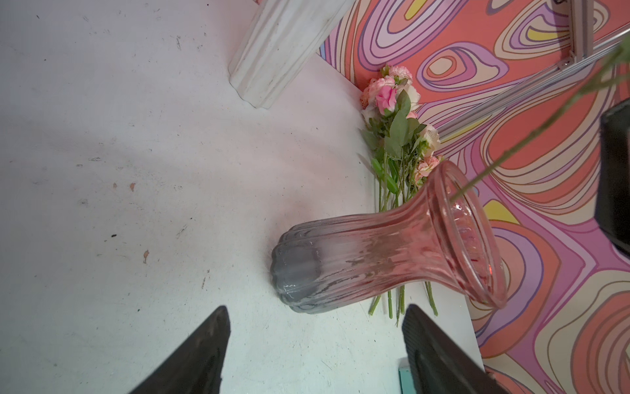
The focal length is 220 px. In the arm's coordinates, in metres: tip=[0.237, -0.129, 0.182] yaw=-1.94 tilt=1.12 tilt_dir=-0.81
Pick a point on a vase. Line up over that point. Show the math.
Vase: pixel (344, 259)
Where the gripper would land: (192, 321)
Gap right in the image ≈ 0.083 m
Gap up in the image ≈ 0.046 m
Image right, in the arm's axes = (cos(yaw), sin(yaw)) = (cos(-1.94), sin(-1.94)) = (-0.361, -0.933)
Image up, in the arm's axes = (-sin(yaw), cos(yaw)) = (0.933, -0.361)
Move = gap right × image right + gap up × image up = 0.083 × (-0.361, -0.933) + 0.046 × (0.933, -0.361) = (0.013, -0.094) m
New position = tip + move = (0.237, -0.129) + (0.013, -0.094) = (0.250, -0.223) m
Length of the move = √(0.013² + (-0.094)²) = 0.095 m
Already lined up (within 0.02 m)? 0.095 ≥ 0.02, so no
